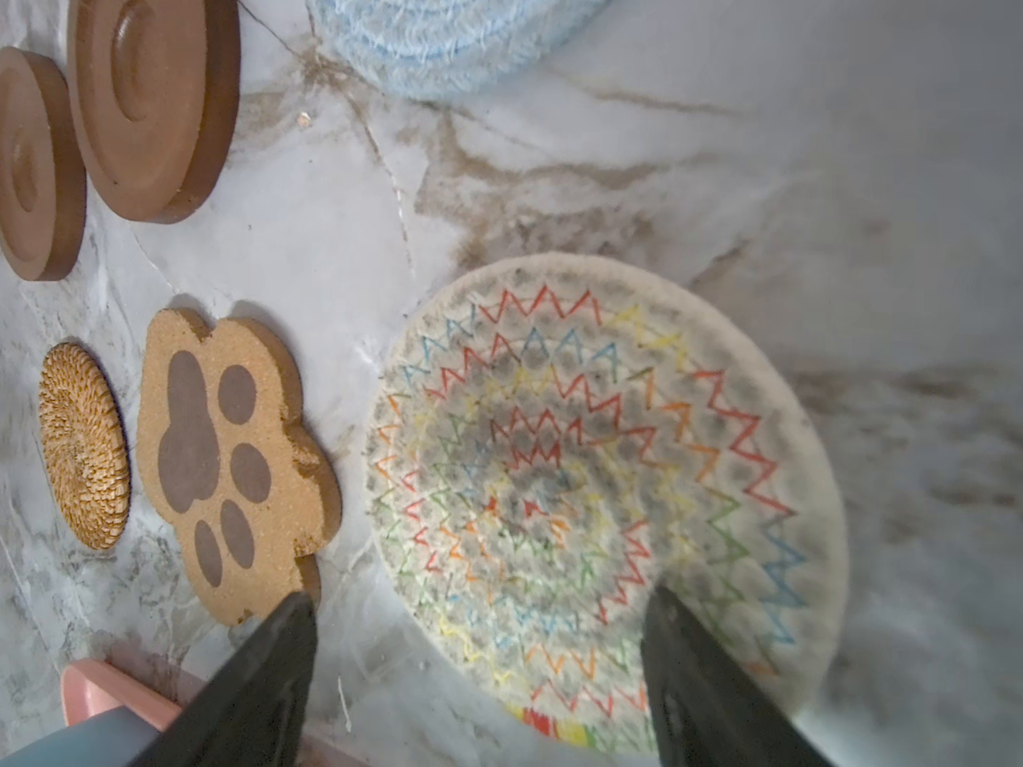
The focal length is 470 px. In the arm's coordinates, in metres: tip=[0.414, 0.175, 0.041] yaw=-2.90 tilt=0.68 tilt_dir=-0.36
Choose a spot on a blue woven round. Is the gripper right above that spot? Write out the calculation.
Blue woven round: pixel (440, 10)
Where the gripper would land: (525, 572)
Gap right in the image ≈ -0.022 m
Gap up in the image ≈ 0.120 m
Image right, in the arm's axes = (cos(yaw), sin(yaw)) = (cos(-2.90), sin(-2.90)) = (-0.971, -0.239)
Image up, in the arm's axes = (-sin(yaw), cos(yaw)) = (0.239, -0.971)
Move = gap right × image right + gap up × image up = -0.022 × (-0.971, -0.239) + 0.120 × (0.239, -0.971) = (0.050, -0.111) m
New position = tip + move = (0.414, 0.175) + (0.050, -0.111) = (0.464, 0.064) m
Distance to move = √(0.050² + (-0.111)²) = 0.122 m
Lined up (within 0.02 m)? 0.122 ≥ 0.02, so no
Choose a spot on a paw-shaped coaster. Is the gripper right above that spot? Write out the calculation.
Paw-shaped coaster: pixel (234, 468)
Where the gripper would land: (525, 572)
Gap right in the image ≈ -0.117 m
Gap up in the image ≈ 0.001 m
Image right, in the arm's axes = (cos(yaw), sin(yaw)) = (cos(-2.90), sin(-2.90)) = (-0.971, -0.239)
Image up, in the arm's axes = (-sin(yaw), cos(yaw)) = (0.239, -0.971)
Move = gap right × image right + gap up × image up = -0.117 × (-0.971, -0.239) + 0.001 × (0.239, -0.971) = (0.114, 0.027) m
New position = tip + move = (0.414, 0.175) + (0.114, 0.027) = (0.528, 0.202) m
Distance to move = √(0.114² + 0.027²) = 0.117 m
Lined up (within 0.02 m)? 0.117 ≥ 0.02, so no
